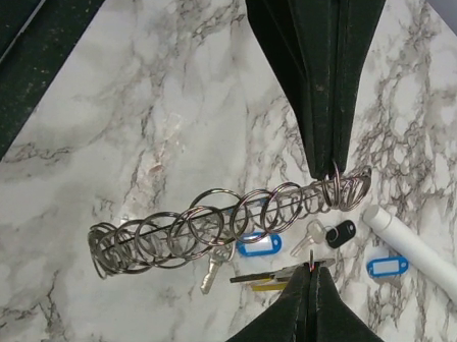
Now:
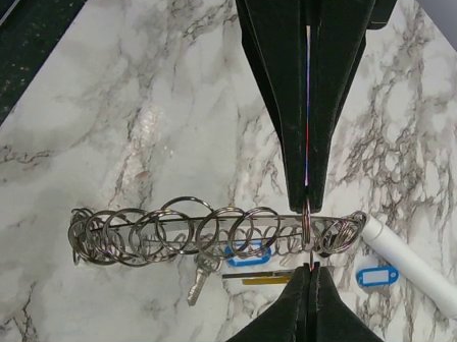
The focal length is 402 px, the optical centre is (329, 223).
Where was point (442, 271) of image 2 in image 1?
[453, 262]
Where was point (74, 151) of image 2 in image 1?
[92, 147]
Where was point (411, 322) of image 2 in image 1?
[423, 312]
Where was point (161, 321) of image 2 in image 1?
[176, 308]
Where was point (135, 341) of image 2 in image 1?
[152, 327]
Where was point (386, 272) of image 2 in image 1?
[396, 262]
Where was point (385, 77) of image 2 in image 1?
[391, 71]
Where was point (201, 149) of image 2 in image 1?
[211, 144]
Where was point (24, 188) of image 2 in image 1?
[47, 182]
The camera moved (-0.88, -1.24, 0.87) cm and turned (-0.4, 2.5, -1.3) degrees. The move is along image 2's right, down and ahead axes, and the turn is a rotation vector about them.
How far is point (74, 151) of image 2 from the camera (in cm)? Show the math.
Match in image 1: (92, 147)
Lens distortion: small
Without the rotation = (92, 147) rotated by (0.4, -2.5, 1.3) degrees = (69, 136)
Disparity in y = 136 - 151 = -15 px
Pixels from centre = 136 - 223 = -87 px
Depth = (focal length * move down - pixels from centre * move ahead) / disparity = (402 * (-1.24) - (-87) * 0.87) / (-15) = (-498.48 - (-75.69)) / (-15) = -422.79 / (-15) = 28.2 cm
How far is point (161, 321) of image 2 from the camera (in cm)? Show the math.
Match in image 1: (176, 308)
Lens distortion: small
Without the rotation = (176, 308) rotated by (0.4, -2.5, 1.3) degrees = (154, 303)
Disparity in y = 303 - 321 = -18 px
Pixels from centre = 303 - 223 = 80 px
Depth = (focal length * move down - pixels from centre * move ahead) / disparity = (402 * (-1.24) - 80 * 0.87) / (-18) = (-498.48 - 69.6) / (-18) = -568.08 / (-18) = 31.6 cm
